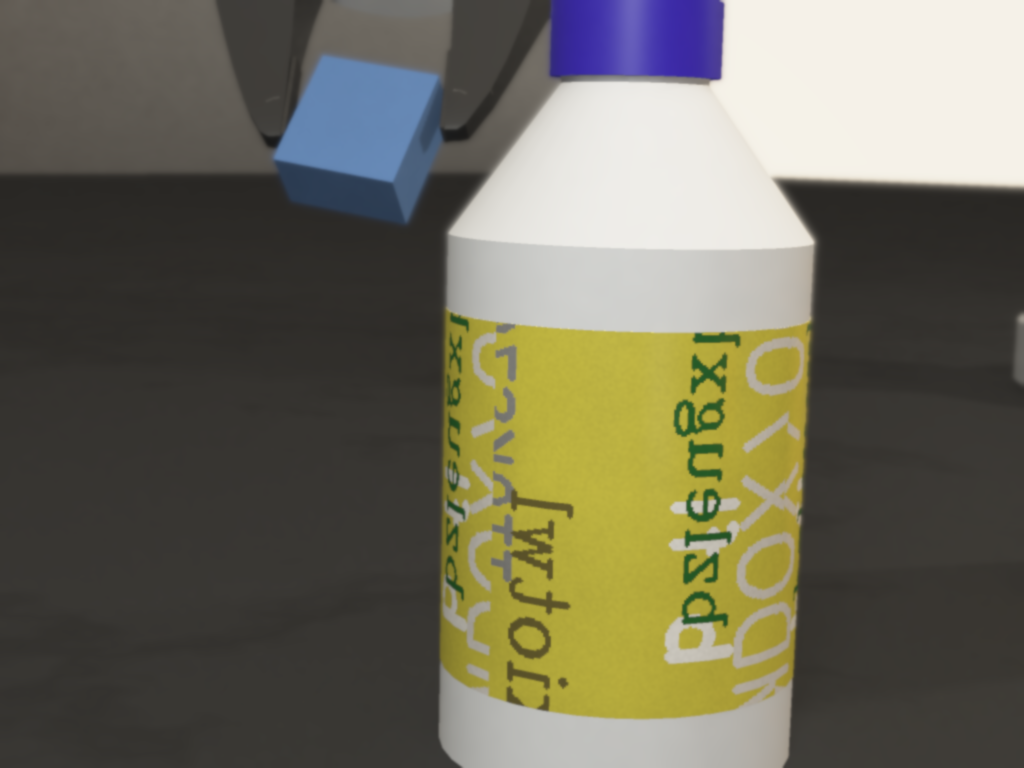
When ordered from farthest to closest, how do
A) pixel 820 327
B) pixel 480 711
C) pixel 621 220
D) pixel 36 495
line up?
pixel 820 327
pixel 36 495
pixel 480 711
pixel 621 220

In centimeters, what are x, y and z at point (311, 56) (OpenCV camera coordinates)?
(-54.7, -89.4, 445.3)

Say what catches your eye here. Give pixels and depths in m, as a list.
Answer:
- bottle [624,419]: 0.260 m

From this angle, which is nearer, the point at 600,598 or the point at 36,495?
the point at 600,598

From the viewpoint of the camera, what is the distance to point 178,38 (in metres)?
4.099

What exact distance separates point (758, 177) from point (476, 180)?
3.870 metres

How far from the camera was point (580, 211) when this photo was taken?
260mm

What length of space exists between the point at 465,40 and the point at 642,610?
0.182 metres

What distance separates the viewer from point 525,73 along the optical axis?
16.942 feet

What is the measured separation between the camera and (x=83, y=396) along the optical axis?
667mm

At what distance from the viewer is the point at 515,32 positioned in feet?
1.298

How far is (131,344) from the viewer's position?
2.729 feet

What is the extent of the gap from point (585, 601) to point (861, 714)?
0.080 m

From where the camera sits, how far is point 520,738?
27.3cm

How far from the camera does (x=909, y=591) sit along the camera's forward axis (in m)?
0.404

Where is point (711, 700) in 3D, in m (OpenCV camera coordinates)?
(0.033, 0.052, 0.270)

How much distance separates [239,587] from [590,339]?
0.543ft

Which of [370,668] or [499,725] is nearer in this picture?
[499,725]
